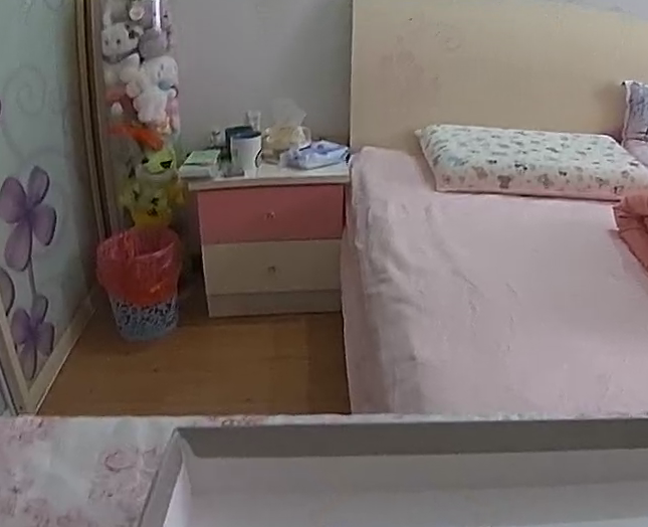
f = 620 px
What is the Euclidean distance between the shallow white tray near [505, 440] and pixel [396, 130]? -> Approximately 1.85 m.
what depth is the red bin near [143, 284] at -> The red bin near [143, 284] sits about 1.77 m away.
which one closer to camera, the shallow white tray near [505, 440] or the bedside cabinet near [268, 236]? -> It looks like the shallow white tray is nearer.
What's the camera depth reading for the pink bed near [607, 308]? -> It's about 1.06 m away.
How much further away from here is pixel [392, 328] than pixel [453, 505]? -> Looks like 0.80 m.
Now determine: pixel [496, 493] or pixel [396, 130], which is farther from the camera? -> I think pixel [396, 130].
